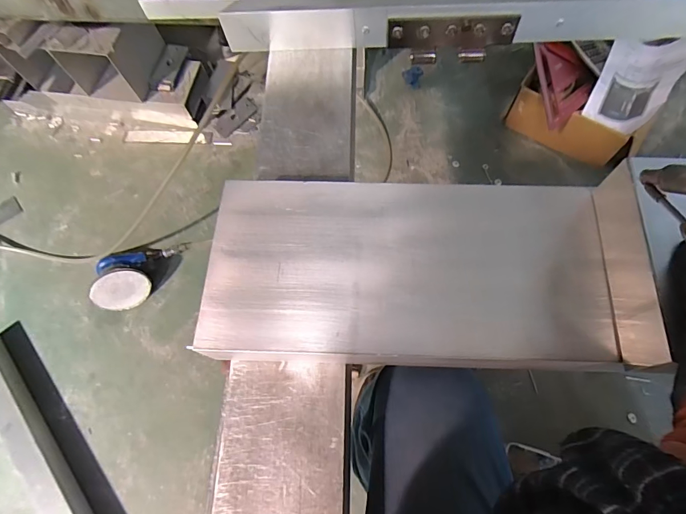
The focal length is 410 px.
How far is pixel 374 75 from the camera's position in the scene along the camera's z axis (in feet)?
3.898

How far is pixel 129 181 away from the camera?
1103mm

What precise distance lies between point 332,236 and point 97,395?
80.3 centimetres

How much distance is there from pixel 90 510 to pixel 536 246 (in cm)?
91.2

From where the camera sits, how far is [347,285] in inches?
12.73

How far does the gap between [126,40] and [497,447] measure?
113.7 cm

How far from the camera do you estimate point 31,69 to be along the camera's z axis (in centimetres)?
107.1

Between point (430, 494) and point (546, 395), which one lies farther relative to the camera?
point (546, 395)

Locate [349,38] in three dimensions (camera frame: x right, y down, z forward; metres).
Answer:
(0.010, -0.264, 0.492)

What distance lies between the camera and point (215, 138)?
1132mm

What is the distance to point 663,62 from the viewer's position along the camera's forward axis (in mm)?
936

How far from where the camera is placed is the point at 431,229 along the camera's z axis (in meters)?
0.340

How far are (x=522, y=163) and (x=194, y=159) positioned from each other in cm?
85.8

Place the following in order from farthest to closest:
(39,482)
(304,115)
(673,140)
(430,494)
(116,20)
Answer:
1. (673,140)
2. (116,20)
3. (39,482)
4. (304,115)
5. (430,494)

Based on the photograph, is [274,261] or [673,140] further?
[673,140]

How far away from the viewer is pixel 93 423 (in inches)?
34.11

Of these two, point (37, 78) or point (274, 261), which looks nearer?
point (274, 261)

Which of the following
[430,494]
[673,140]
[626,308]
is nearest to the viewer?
[626,308]

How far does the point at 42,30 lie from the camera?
96.0 centimetres

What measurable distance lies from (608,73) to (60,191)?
1427mm

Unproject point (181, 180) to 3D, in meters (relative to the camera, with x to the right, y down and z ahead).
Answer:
(-0.409, -0.196, 1.073)

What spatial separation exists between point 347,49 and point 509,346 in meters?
0.388

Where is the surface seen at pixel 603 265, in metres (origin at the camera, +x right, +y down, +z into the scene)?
(0.209, 0.007, 0.314)
